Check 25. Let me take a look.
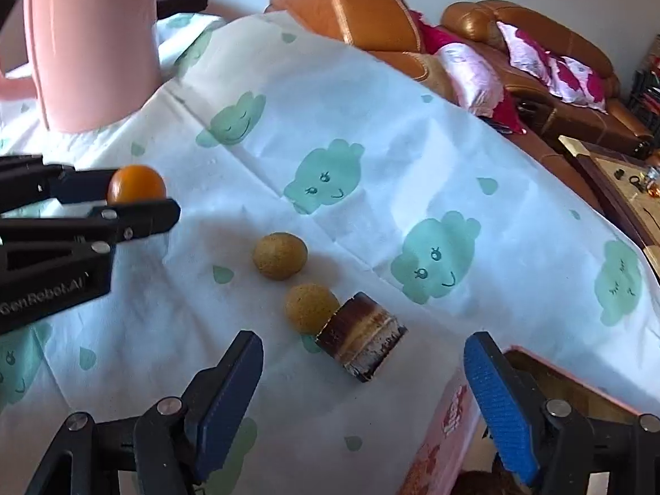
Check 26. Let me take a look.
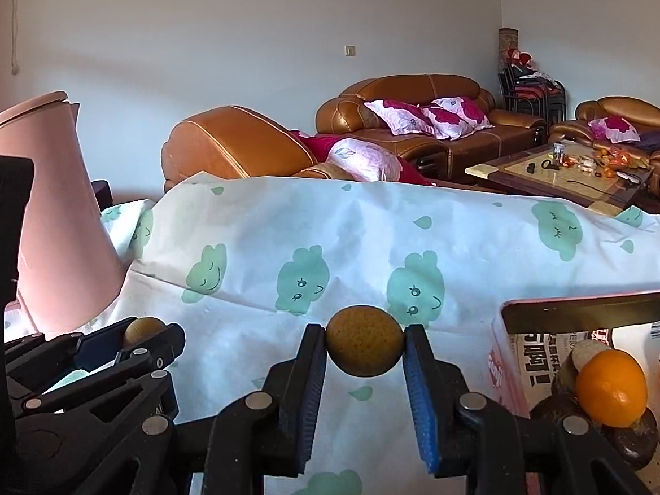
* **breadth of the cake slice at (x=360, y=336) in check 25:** 3 centimetres
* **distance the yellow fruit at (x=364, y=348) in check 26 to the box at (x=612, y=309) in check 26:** 18 centimetres
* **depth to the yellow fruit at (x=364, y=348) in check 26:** 11 centimetres
